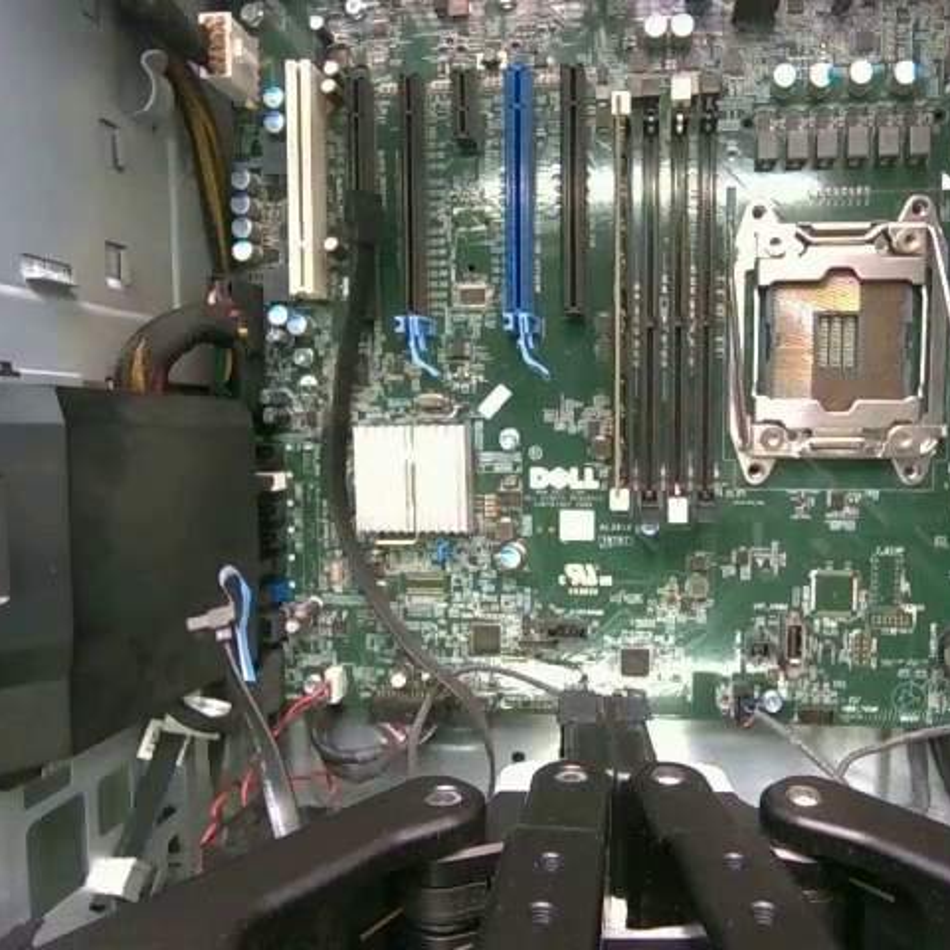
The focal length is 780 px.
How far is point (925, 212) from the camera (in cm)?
27.5
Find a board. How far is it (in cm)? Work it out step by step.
Position in the image: (567, 588)
Edge pixels: (684, 42), (684, 715)
Apparent size = 715 - 42 = 673 px
Actual size ~ 25.1 cm
Depth = focal length * actual size / apparent size = 780 * 25.1 / 673 = 29.1 cm
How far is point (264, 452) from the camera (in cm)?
30.6
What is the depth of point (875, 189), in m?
0.277
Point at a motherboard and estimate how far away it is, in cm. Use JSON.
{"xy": [737, 291], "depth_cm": 28.4}
